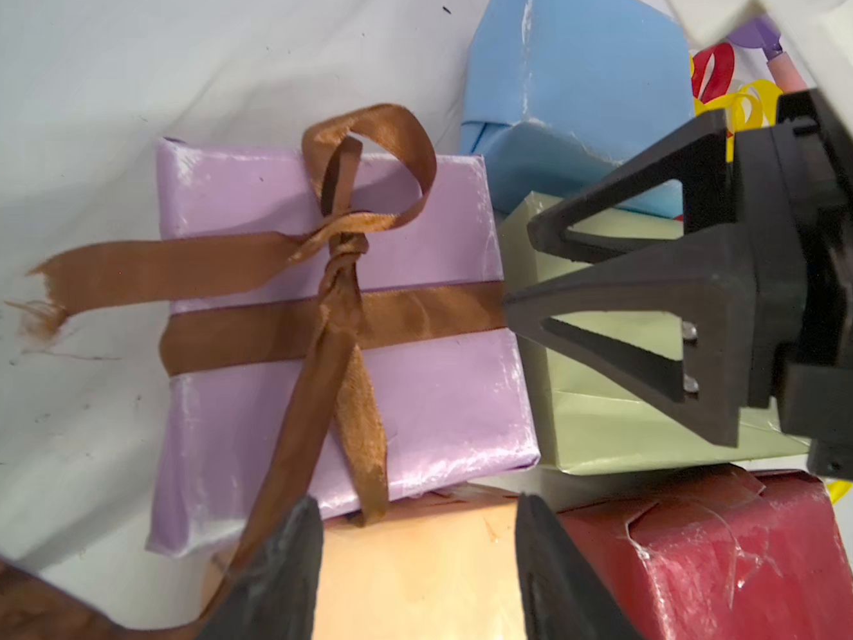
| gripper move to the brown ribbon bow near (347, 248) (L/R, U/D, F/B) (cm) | left: 2.8; up: 2.7; forward: 7.8 |
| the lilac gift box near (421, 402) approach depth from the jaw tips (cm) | 6.6 |
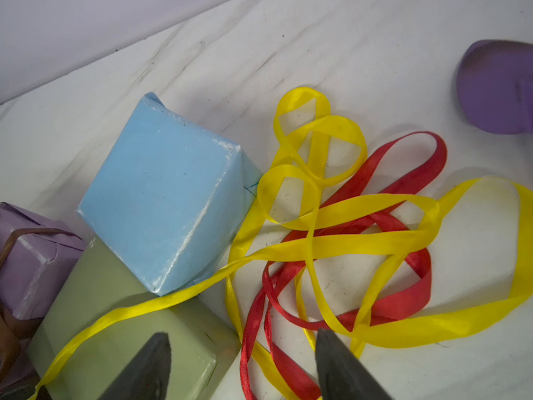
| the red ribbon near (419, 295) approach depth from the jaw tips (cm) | 7.8 |
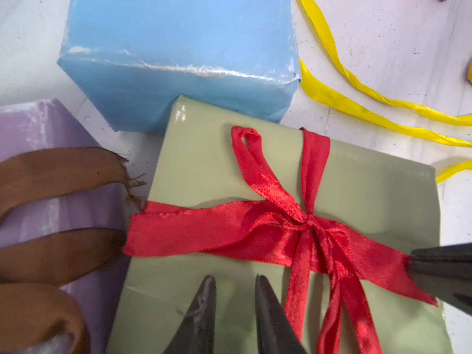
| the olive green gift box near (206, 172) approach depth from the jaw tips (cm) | 3.6 |
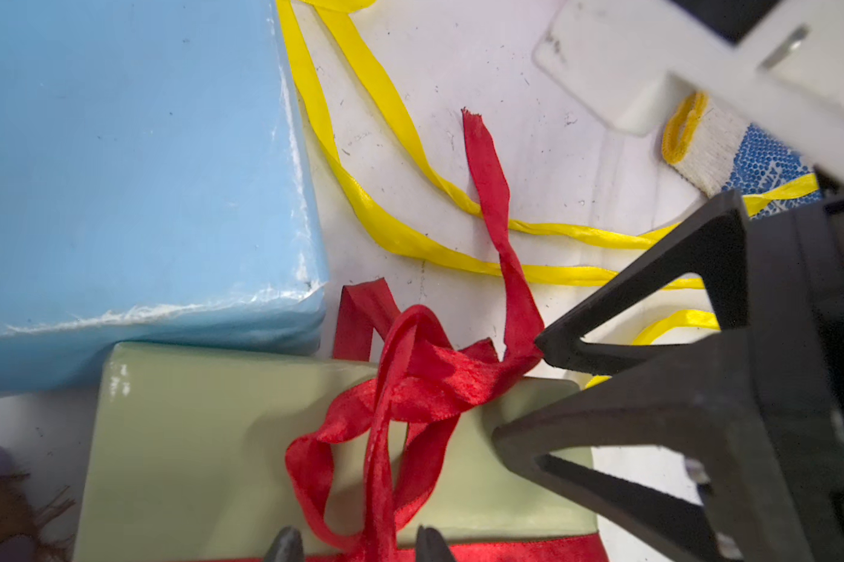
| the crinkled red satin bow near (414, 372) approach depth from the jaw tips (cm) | 5.1 |
